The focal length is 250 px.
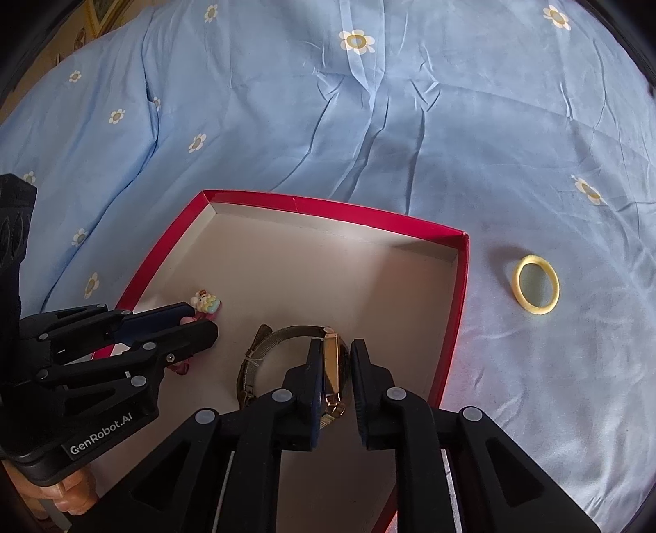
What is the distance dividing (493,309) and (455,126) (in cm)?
21.6

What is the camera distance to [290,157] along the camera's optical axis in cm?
27.9

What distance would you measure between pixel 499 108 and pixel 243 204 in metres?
0.302

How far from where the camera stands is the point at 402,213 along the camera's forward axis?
184 mm

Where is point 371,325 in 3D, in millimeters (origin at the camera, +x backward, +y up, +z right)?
(-132, -24, 20)

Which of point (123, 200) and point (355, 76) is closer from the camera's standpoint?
point (355, 76)

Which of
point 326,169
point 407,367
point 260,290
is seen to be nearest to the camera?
point 407,367

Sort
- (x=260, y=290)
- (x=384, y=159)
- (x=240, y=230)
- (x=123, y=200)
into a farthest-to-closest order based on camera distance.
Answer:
(x=123, y=200)
(x=384, y=159)
(x=240, y=230)
(x=260, y=290)

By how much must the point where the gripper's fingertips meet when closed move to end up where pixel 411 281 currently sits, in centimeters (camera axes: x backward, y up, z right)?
(-1.0, 3.6, 4.3)

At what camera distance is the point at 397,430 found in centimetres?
6.7

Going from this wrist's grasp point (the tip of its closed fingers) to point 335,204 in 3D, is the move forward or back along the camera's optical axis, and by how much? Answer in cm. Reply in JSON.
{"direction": "forward", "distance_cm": 2.2}

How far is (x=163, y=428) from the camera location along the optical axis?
112 millimetres

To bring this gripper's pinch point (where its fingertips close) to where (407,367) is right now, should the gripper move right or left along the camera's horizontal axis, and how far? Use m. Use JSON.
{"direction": "right", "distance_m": 0.035}

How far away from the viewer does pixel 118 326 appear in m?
0.105

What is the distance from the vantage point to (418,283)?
13.7cm

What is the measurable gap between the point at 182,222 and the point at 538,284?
0.268 m

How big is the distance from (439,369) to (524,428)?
64 mm

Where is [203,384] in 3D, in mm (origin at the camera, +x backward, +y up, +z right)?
(-127, -62, -77)

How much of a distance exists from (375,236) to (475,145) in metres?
0.168

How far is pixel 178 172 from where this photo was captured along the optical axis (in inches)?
12.90

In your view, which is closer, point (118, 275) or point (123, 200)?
point (118, 275)

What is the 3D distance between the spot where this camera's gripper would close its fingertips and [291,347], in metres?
0.024

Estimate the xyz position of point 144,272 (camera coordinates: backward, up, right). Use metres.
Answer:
(-0.156, 0.007, -0.146)

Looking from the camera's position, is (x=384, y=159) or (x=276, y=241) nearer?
(x=276, y=241)

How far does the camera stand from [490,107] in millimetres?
201

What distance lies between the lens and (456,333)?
98mm

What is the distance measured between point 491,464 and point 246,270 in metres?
0.169
